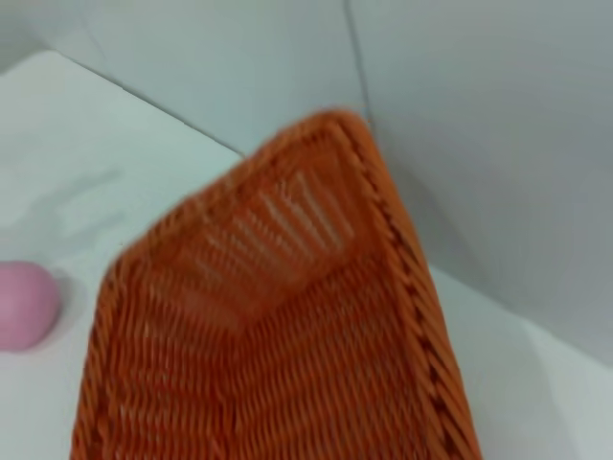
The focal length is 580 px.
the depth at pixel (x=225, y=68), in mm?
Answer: Roughly 428 mm from the viewpoint.
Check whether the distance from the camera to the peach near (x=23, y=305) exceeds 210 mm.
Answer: yes
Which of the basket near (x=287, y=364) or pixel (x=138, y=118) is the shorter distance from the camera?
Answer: The basket near (x=287, y=364) is in front.
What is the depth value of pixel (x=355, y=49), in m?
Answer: It's 0.299 m away.
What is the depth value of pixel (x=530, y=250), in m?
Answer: Approximately 0.311 m.
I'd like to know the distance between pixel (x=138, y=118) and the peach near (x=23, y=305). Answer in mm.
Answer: It comes to 260 mm.
